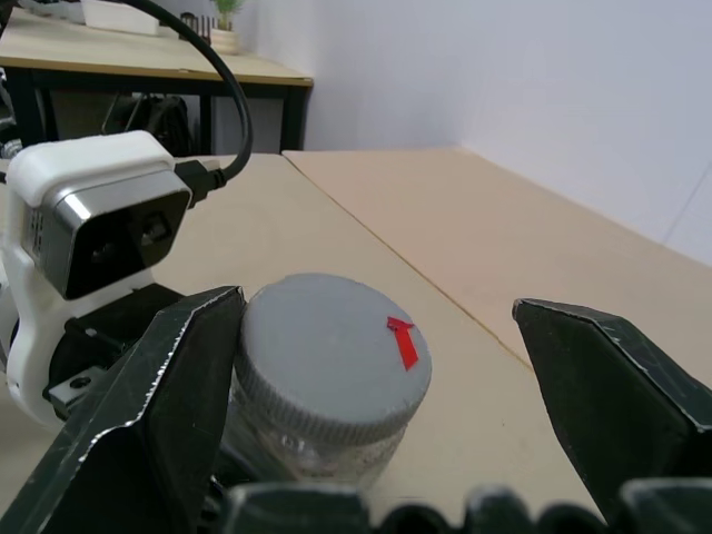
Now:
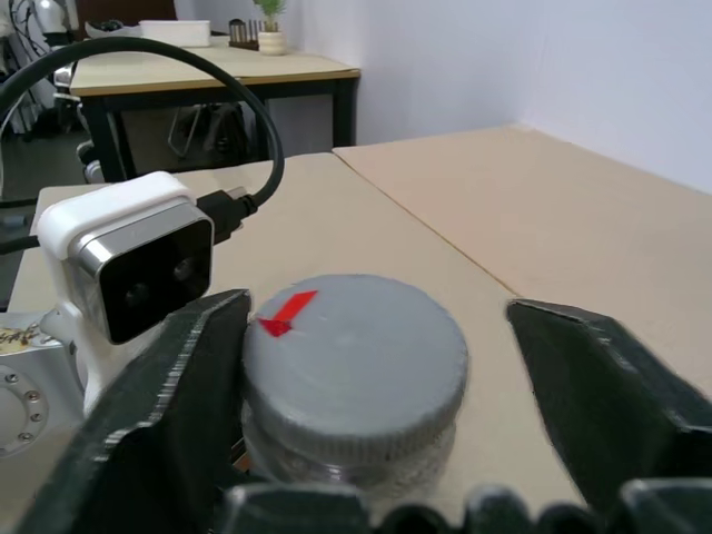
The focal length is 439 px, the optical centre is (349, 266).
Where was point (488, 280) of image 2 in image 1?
[433, 290]
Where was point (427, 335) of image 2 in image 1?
moved
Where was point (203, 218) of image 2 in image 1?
moved
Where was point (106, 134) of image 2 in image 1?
[32, 111]
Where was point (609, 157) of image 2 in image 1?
[542, 186]
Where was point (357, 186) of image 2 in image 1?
[307, 190]
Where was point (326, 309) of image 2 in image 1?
moved
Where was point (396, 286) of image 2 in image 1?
moved
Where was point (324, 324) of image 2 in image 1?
moved
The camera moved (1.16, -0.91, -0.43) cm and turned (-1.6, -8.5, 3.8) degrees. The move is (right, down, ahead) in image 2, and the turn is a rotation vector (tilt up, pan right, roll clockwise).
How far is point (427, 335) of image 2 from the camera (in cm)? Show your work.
In image 1: it moved, so can't triangulate
Depth ≈ 9.0 cm
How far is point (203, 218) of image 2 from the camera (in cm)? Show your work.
In image 1: it moved, so can't triangulate
Depth ≈ 14.4 cm
